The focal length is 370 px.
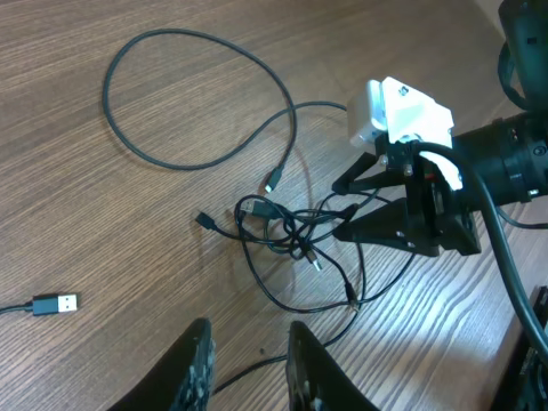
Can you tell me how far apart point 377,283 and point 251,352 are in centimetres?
16.7

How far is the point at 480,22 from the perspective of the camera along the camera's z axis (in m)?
0.74

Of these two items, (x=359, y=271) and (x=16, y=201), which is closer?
(x=16, y=201)

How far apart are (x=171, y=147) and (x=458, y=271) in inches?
15.12

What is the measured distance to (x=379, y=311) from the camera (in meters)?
0.41

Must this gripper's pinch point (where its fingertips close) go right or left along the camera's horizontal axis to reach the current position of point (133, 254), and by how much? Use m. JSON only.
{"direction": "left", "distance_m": 0.114}

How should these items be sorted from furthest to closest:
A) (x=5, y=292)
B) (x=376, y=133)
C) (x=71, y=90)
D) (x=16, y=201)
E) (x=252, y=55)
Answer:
1. (x=252, y=55)
2. (x=71, y=90)
3. (x=16, y=201)
4. (x=5, y=292)
5. (x=376, y=133)

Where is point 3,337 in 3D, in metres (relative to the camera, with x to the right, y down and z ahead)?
(-0.191, 0.094, 0.249)

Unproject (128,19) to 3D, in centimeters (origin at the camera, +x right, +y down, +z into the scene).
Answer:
(-15.3, -19.4, 37.8)

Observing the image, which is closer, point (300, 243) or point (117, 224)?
point (117, 224)

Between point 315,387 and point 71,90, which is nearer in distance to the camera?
point 315,387

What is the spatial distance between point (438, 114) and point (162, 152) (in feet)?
0.78

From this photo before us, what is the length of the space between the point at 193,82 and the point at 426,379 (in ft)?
1.33

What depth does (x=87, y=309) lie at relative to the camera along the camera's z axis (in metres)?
0.28

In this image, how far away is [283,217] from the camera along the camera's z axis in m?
0.38

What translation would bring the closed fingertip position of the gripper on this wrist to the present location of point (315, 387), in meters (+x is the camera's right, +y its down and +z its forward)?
(0.013, -0.004, -0.033)

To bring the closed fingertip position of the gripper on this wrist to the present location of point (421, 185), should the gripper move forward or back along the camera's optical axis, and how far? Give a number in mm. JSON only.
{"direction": "forward", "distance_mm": 163}

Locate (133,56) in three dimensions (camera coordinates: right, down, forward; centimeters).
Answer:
(-14.3, -15.1, 36.7)

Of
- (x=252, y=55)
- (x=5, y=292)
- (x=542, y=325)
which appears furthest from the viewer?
(x=542, y=325)

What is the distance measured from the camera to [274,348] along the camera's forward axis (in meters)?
0.34

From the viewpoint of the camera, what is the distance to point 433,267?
0.47 meters

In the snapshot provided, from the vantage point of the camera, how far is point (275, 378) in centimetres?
33.1

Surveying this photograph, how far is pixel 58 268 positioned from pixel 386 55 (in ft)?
1.70

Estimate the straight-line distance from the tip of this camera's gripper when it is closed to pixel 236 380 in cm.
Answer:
25.0

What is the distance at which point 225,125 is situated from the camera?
39.2cm

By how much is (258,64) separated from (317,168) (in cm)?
14.3

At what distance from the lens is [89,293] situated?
11.15 inches
